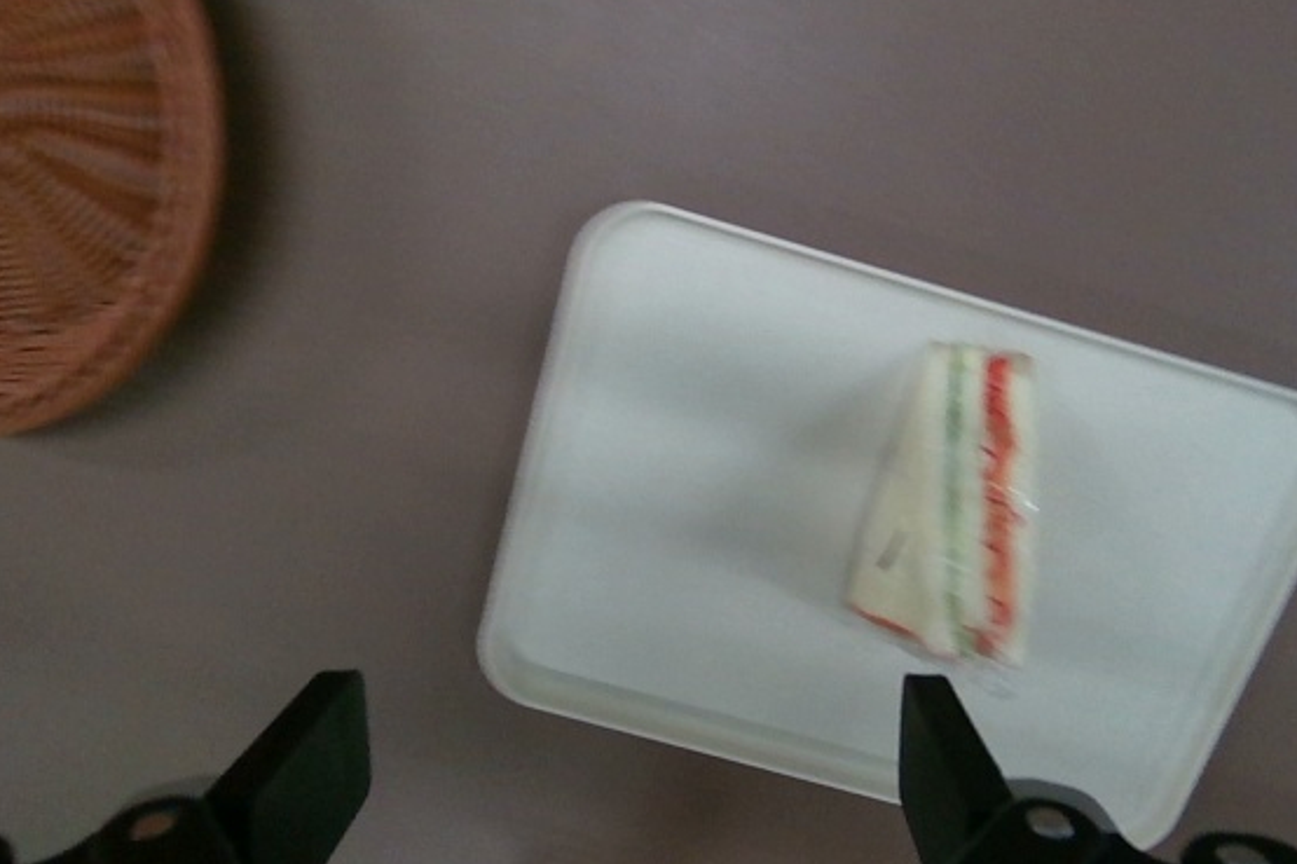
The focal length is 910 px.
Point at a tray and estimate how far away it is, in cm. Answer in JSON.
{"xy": [726, 375], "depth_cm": 43.2}
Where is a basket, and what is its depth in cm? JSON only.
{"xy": [85, 78], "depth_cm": 39.5}
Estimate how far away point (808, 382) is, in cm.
43.1
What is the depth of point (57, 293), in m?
0.418
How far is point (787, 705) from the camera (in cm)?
47.3
